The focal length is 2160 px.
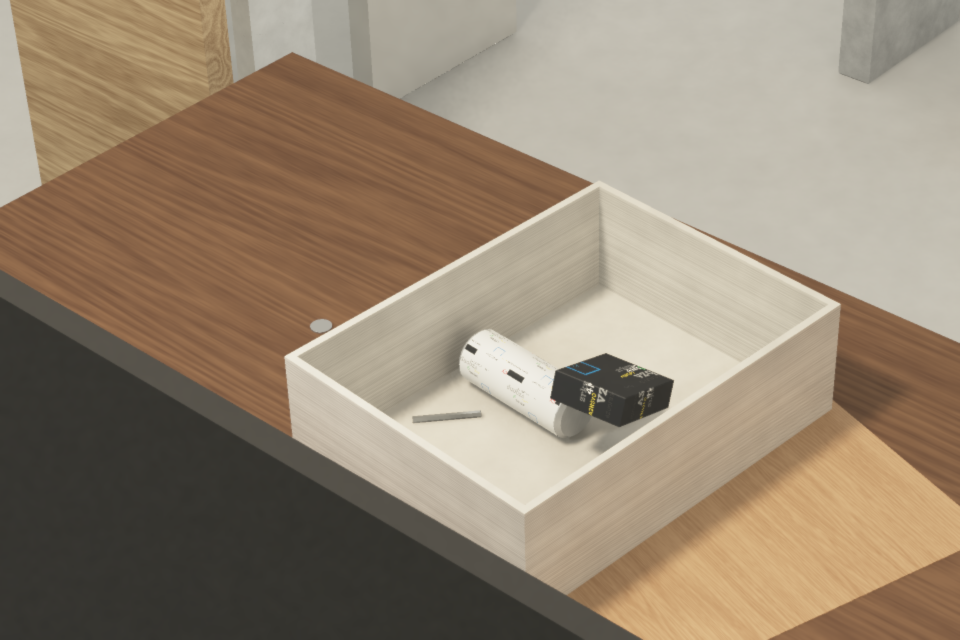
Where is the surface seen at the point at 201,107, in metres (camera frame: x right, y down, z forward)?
(-0.322, -0.245, 2.501)

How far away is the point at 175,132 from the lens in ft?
8.060

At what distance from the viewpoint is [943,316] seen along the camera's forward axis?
3215mm

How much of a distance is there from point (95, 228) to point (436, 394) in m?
0.478

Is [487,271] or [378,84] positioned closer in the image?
[487,271]

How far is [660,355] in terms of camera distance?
6.840 feet

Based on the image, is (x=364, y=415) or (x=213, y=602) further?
(x=364, y=415)

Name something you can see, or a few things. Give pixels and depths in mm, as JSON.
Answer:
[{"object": "coin", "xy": [321, 326], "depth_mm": 2142}, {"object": "box", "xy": [611, 389], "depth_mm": 1891}]

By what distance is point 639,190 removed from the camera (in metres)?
3.518

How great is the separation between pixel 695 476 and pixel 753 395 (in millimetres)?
88

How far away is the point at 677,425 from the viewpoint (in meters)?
1.834

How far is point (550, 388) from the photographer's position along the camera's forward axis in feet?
6.450

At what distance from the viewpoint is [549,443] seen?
198.1cm

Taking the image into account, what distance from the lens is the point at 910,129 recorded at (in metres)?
3.648

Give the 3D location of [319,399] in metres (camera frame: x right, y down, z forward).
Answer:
(-0.140, 0.069, 1.892)

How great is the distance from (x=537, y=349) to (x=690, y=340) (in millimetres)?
149

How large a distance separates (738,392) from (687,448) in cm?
7.0

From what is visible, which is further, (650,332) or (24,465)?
(650,332)
